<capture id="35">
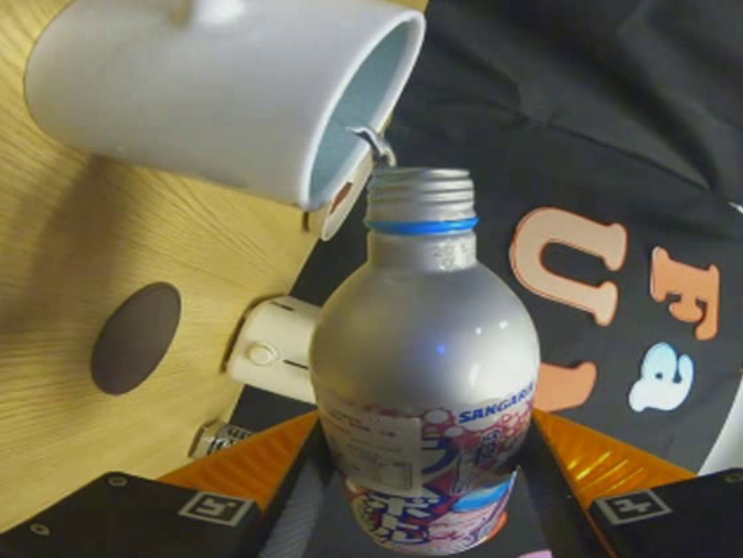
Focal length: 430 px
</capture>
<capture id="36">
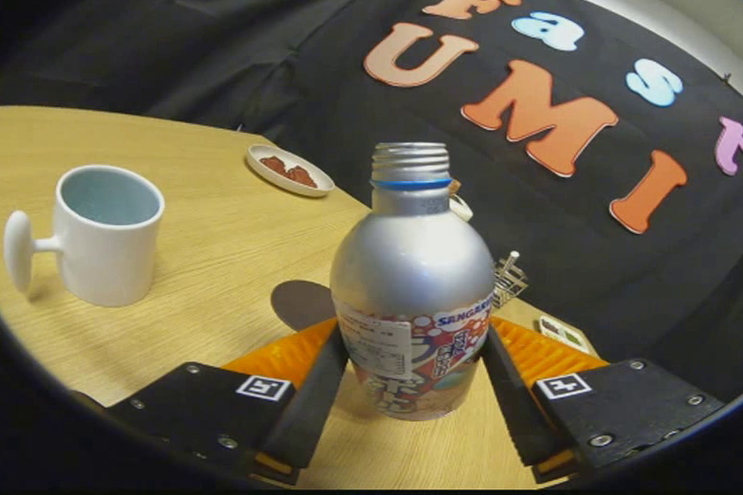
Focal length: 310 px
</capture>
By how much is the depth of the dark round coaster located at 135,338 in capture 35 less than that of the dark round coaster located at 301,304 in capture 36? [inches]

2.4 inches

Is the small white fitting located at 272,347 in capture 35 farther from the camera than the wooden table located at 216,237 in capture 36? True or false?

true

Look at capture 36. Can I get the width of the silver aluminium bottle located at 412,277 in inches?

2.3 inches

